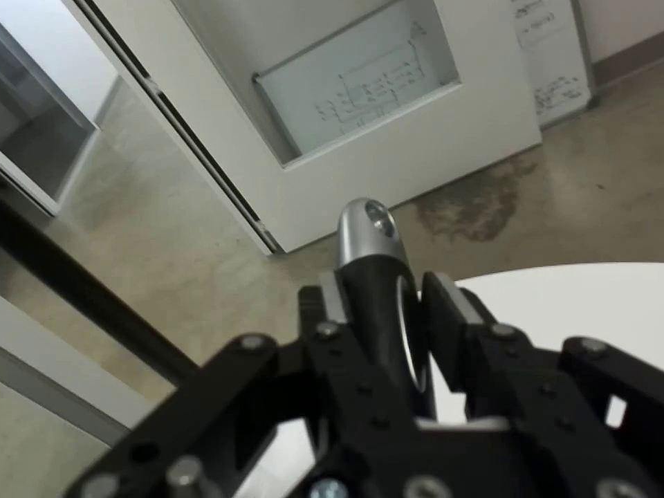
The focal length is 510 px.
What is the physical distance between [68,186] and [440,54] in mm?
3095

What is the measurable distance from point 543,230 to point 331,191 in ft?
2.237

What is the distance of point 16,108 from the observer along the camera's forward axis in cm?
340.0

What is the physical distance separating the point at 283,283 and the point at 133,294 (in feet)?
2.777

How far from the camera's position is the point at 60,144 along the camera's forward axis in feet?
12.190

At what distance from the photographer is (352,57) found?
5.153 ft

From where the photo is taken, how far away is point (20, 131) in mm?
3367

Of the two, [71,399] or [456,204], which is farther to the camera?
[456,204]

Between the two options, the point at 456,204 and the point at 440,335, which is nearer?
the point at 440,335

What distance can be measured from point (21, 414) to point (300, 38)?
1798mm

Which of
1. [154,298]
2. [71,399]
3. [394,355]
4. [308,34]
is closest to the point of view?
[394,355]

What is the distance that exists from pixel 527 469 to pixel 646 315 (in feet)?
1.314

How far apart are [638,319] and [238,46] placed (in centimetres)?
136.2

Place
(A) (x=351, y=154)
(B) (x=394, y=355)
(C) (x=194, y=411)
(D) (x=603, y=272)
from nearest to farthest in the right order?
(C) (x=194, y=411) → (B) (x=394, y=355) → (D) (x=603, y=272) → (A) (x=351, y=154)

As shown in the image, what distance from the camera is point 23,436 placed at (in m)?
1.859

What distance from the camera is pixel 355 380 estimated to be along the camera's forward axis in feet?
0.329

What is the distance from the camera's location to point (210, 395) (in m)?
0.098

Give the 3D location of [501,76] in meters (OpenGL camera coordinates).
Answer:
(0.508, 0.523, -1.589)

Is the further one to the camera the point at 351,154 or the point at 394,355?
the point at 351,154

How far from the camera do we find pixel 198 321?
1.900 metres

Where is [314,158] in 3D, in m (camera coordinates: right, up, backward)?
(-0.061, 0.301, -1.690)

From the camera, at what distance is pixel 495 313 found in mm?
494

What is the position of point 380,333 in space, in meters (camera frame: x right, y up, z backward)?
(0.014, -0.025, -0.150)
